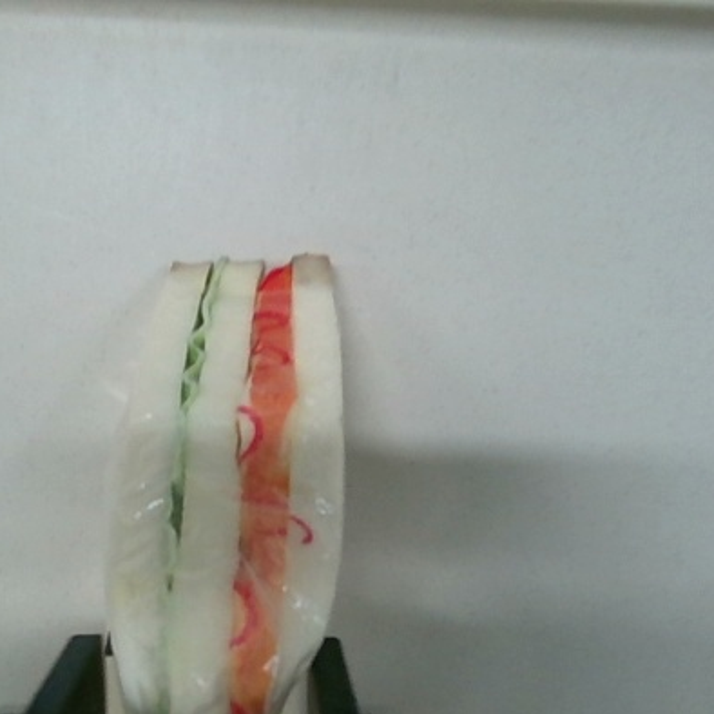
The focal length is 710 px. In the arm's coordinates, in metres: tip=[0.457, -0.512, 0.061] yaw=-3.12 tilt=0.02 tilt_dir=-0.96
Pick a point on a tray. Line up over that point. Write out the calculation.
Tray: pixel (584, 272)
Going straight down, the gripper lands at: (208, 669)
Gap right in the picture ≈ 0.106 m
Gap up in the picture ≈ 0.094 m
Picture right, in the arm's axes = (cos(yaw), sin(yaw)) = (cos(-3.12), sin(-3.12)) = (-1.000, -0.022)
Picture up, in the arm's axes = (-sin(yaw), cos(yaw)) = (0.022, -1.000)
Move = gap right × picture right + gap up × picture up = 0.106 × (-1.000, -0.022) + 0.094 × (0.022, -1.000) = (-0.104, -0.096) m
New position = tip + move = (0.457, -0.512) + (-0.104, -0.096) = (0.353, -0.608) m
Length of the move = √((-0.104)² + (-0.096)²) = 0.142 m
Lined up already (within 0.02 m)? 0.142 ≥ 0.02, so no
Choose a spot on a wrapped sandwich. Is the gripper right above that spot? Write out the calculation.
Wrapped sandwich: pixel (227, 508)
Going straight down, the gripper lands at: (208, 669)
Gap right in the picture ≈ 0.006 m
Gap up in the picture ≈ 0.042 m
Picture right, in the arm's axes = (cos(yaw), sin(yaw)) = (cos(-3.12), sin(-3.12)) = (-1.000, -0.022)
Picture up, in the arm's axes = (-sin(yaw), cos(yaw)) = (0.022, -1.000)
Move = gap right × picture right + gap up × picture up = 0.006 × (-1.000, -0.022) + 0.042 × (0.022, -1.000) = (-0.005, -0.042) m
New position = tip + move = (0.457, -0.512) + (-0.005, -0.042) = (0.452, -0.554) m
Length of the move = √((-0.005)² + (-0.042)²) = 0.042 m
Lined up (within 0.02 m)? 0.042 ≥ 0.02, so no
